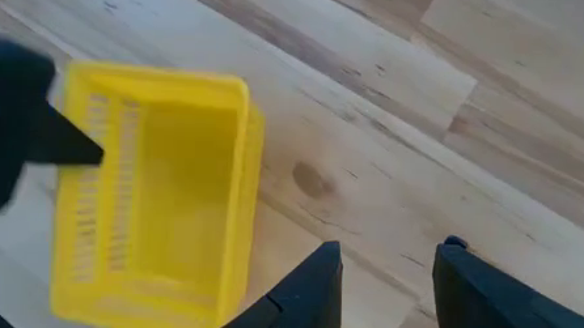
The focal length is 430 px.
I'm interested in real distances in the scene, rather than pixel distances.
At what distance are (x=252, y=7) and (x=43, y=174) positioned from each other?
0.22 metres

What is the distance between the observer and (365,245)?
0.27 metres

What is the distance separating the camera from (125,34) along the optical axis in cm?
34.5

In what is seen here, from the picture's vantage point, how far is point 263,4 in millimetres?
301

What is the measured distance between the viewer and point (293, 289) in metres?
0.07

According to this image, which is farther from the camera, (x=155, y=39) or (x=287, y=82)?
(x=155, y=39)

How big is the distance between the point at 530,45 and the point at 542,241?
0.12 m

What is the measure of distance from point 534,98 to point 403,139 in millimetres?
80

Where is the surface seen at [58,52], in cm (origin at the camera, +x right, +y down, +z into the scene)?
(-18.5, -8.9, 37.1)

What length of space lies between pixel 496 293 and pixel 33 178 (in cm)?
39.6

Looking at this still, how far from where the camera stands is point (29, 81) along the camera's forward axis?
0.498 feet

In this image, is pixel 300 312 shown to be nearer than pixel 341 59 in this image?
Yes

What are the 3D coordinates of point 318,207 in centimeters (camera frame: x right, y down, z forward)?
(1.9, 2.9, 28.3)

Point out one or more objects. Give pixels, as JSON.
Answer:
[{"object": "yellow basket", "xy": [160, 237]}]

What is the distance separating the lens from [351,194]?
0.901 feet

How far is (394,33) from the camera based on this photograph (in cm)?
26.6

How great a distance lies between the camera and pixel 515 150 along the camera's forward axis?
23.7 centimetres
